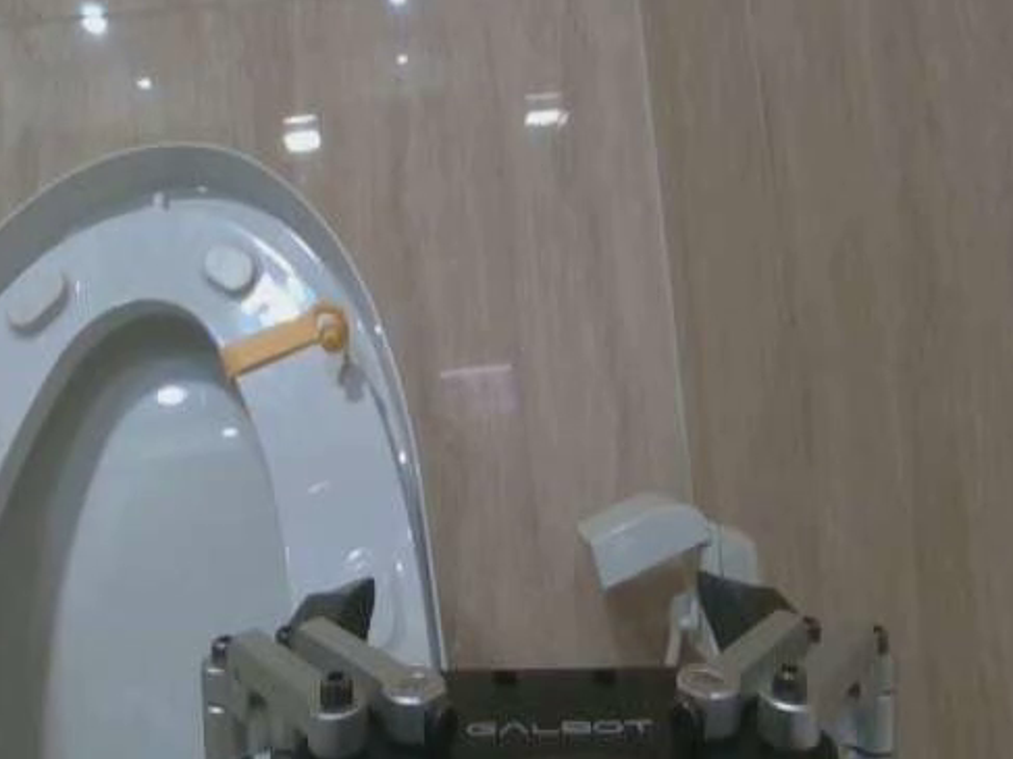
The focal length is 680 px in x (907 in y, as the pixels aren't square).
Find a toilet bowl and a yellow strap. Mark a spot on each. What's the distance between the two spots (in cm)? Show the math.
Toilet bowl: pixel (98, 473), depth ~ 47.1 cm
Yellow strap: pixel (325, 327), depth ~ 44.9 cm
Offset across the image ~ 18.3 cm
Depth offset = 47.1 - 44.9 = 2.2 cm
Straight-line distance = sqrt(offset across the image**2 + depth offset**2) = sqrt(18.3**2 + 2.2**2) = 18.4 cm
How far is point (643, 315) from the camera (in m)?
0.763
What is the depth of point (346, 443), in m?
0.419
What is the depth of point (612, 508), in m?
0.702
